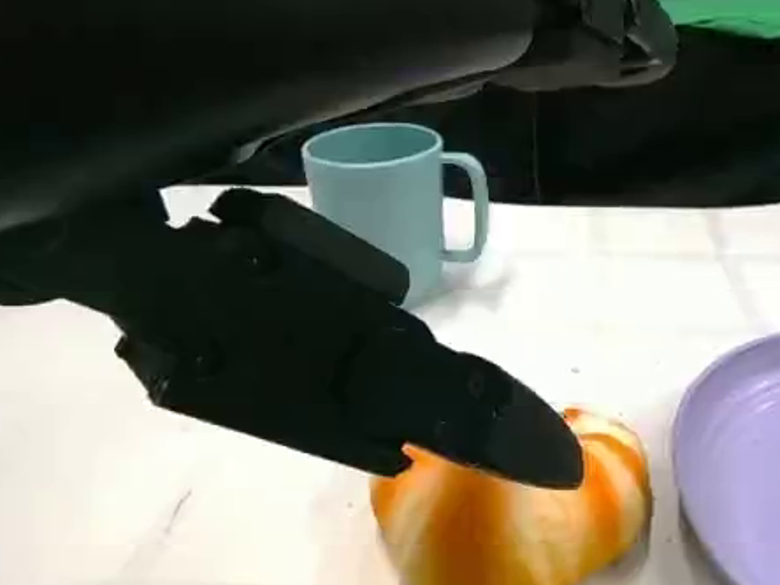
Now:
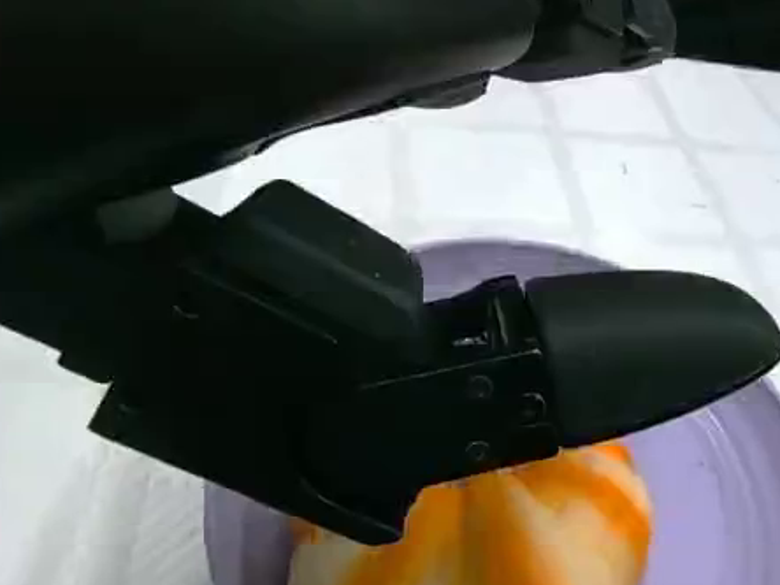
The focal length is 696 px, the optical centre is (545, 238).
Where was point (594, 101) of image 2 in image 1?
out of view
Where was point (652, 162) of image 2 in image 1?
out of view
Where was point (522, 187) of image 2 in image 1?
out of view
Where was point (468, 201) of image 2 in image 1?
out of view
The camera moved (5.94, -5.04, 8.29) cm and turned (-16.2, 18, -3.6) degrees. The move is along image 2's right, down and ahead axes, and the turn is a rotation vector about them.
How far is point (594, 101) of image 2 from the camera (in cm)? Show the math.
Match in image 1: out of view, so can't triangulate
Depth by eye: about 46.3 cm
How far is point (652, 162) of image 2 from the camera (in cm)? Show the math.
Match in image 1: out of view, so can't triangulate
Depth by eye: about 42.2 cm
